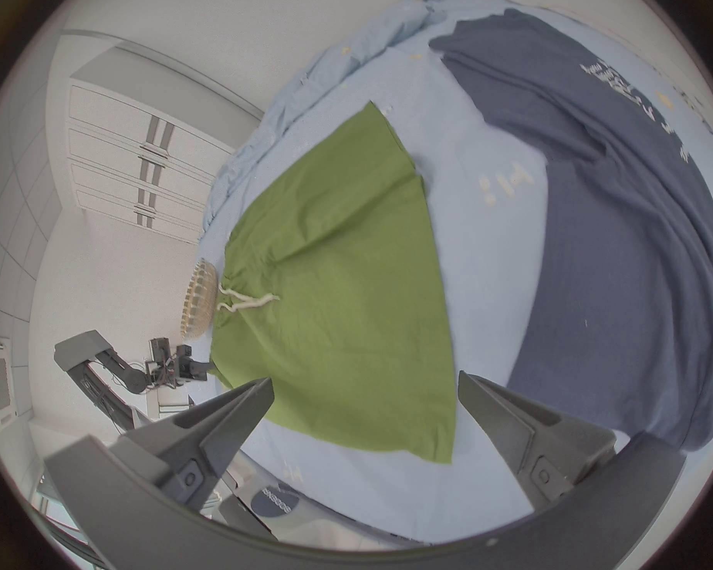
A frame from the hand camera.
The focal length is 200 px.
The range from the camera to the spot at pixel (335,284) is 22.9 cm.
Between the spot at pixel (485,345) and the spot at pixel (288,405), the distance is 21.2 cm.
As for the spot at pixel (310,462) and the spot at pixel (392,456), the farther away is the spot at pixel (310,462).
